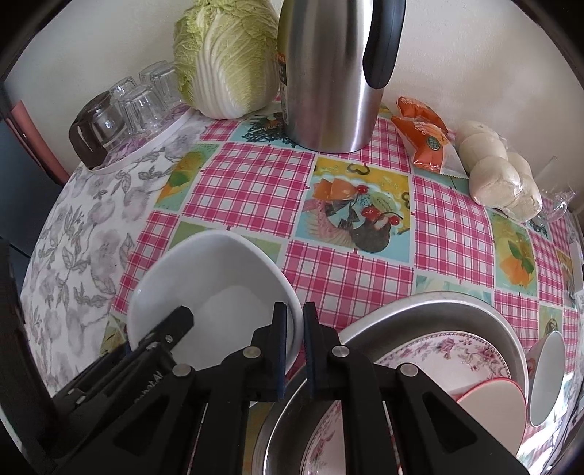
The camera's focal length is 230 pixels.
How far into the scene is the spot at <198, 347>, counting from the camera in centimeters? Round it. Digits only.
16
What's the distance to the spot at <280, 111> from the camera position in centimeters? Round it. Digits only.
30
Could you tell me how far apart the spot at <122, 314> and the spot at <408, 277> really are in centimeters? Round it. Digits only.
29
